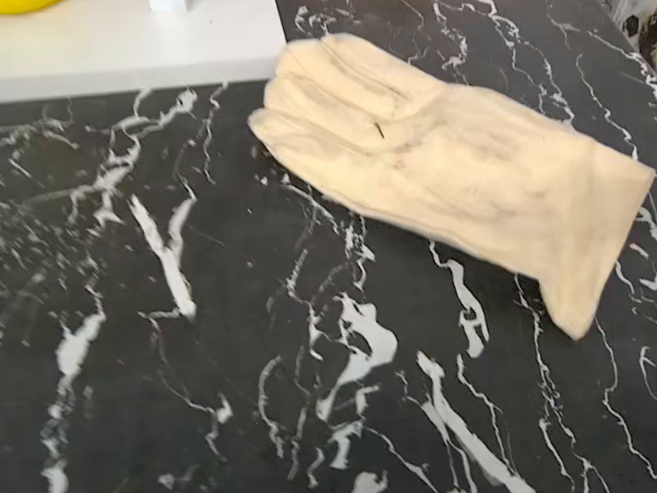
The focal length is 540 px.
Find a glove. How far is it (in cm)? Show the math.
Location: (450, 172)
Opposite edges: (269, 81), (618, 255)
Size in the image = sqrt((618 - 269)^2 + (255 - 81)^2) = 390 px
True size ≈ 23.4 cm
Depth = focal length * true size / size in the image = 540 * 23.4 / 390 = 32.4 cm
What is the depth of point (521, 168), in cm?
33.1
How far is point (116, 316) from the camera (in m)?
0.25
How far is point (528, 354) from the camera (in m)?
0.26
